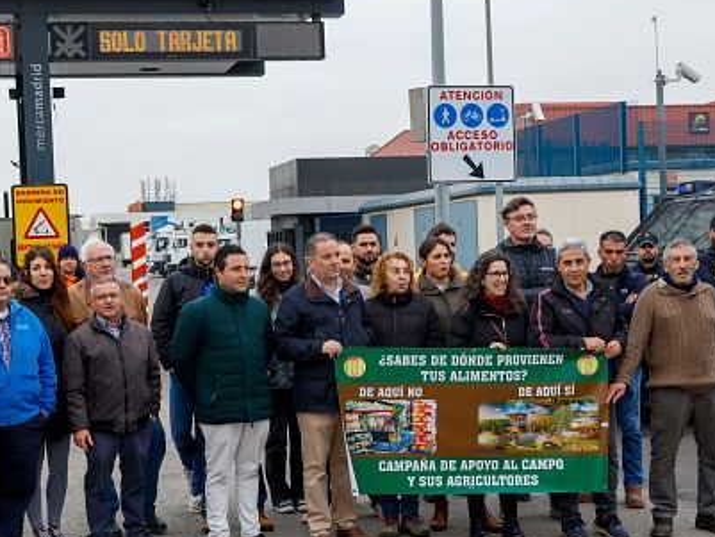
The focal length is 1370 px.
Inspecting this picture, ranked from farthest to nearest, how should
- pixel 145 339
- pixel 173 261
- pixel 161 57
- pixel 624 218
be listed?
pixel 173 261, pixel 624 218, pixel 161 57, pixel 145 339

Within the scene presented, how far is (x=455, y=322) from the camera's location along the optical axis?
8.55m

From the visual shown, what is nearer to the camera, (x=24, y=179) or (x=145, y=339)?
(x=145, y=339)

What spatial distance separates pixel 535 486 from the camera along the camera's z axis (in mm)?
8356

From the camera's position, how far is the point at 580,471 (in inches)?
331

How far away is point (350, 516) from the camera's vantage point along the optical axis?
27.5 feet

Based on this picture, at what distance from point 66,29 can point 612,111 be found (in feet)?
43.6

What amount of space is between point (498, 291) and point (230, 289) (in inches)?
64.8

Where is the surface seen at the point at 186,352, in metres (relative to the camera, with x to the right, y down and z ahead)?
(-1.02, 0.50, 8.14)

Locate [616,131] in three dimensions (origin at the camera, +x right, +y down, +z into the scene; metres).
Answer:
(5.20, -2.76, 27.84)

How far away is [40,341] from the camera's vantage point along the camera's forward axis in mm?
7578

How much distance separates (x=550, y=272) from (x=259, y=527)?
2785 mm

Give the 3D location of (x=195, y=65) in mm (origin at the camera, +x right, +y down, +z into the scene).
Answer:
(-2311, -2896, 19453)

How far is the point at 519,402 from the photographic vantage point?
27.8ft

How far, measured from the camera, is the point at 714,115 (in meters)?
35.4

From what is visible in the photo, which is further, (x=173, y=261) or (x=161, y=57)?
(x=173, y=261)

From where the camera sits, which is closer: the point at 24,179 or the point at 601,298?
the point at 601,298

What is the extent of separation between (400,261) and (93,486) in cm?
228

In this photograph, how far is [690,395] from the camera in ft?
27.6

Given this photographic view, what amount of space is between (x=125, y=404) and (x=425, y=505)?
2.58 metres

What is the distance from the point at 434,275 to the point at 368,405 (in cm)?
118

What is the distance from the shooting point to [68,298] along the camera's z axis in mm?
8458

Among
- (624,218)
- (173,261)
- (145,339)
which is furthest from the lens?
(173,261)
